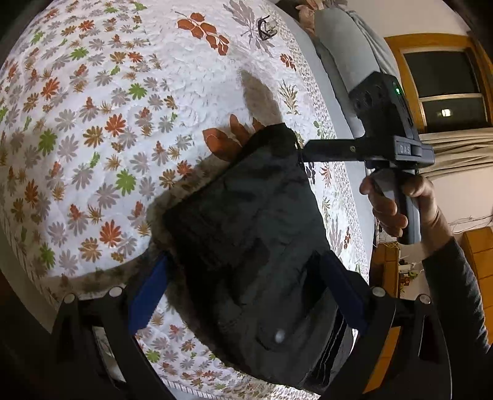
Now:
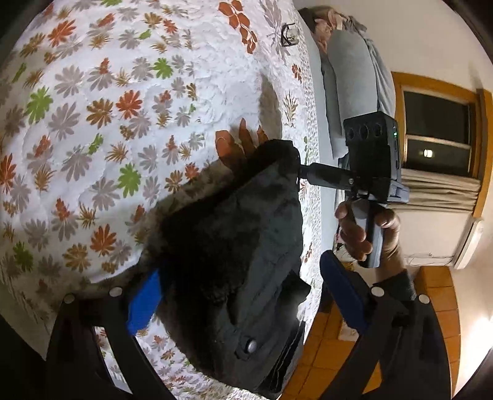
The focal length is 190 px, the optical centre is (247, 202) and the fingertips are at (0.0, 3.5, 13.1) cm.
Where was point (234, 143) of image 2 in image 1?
[227, 138]
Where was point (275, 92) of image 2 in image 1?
[265, 84]
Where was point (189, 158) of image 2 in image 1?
[179, 158]
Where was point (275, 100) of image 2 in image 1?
[268, 91]
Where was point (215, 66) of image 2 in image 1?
[187, 76]
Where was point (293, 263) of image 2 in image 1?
[315, 244]
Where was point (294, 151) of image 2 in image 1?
[287, 132]
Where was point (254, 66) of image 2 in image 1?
[233, 65]
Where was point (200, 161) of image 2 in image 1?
[192, 158]
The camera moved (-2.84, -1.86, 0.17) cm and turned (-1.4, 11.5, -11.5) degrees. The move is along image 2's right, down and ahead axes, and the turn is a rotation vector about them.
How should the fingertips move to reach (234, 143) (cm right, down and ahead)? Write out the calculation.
Same point in image 1: (227, 138)
Lens distortion: small
Corrected for the turn = (227, 138) rotated by (1.4, -11.5, 11.5) degrees = (202, 124)
Shift in x = 202 - 234 = -32 px
Pixels from centre = 202 - 247 = -45 px
Depth = (focal length * move right - pixels from centre * move ahead) / shift = (190 * (-2.84) - (-45) * 0.17) / (-32) = (-539.6 - (-7.65)) / (-32) = -531.95 / (-32) = 16.6 cm
Right of the camera = (x - centre x) * depth / focal length = (234 - 247) * 16.6 / 190 = -1.1 cm
Down from the camera = (y - centre y) * depth / focal length = (143 - 202) * 16.6 / 190 = -5.2 cm
Offset = (right, down, depth) - fingertips = (-1.1, -5.2, 16.6) - (0.0, 3.5, 13.1) = (-1.1, -8.7, 3.5) cm
If I closed now, would that point be between the fingertips? no
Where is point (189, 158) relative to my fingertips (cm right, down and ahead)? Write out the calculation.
Same point in image 1: (179, 158)
Lens distortion: small
Corrected for the turn = (179, 158) rotated by (1.4, -11.5, 11.5) degrees = (144, 131)
Shift in x = 144 - 189 = -45 px
Pixels from centre = 144 - 247 = -103 px
Depth = (focal length * move right - pixels from centre * move ahead) / shift = (190 * (-2.84) - (-103) * 0.17) / (-45) = (-539.6 - (-17.51)) / (-45) = -522.09 / (-45) = 11.6 cm
Right of the camera: about -3.7 cm
Down from the camera: about -2.8 cm
Offset = (right, down, depth) - fingertips = (-3.7, -2.8, 11.6) - (0.0, 3.5, 13.1) = (-3.7, -6.3, -1.5) cm
If I closed now, would that point be between the fingertips? no
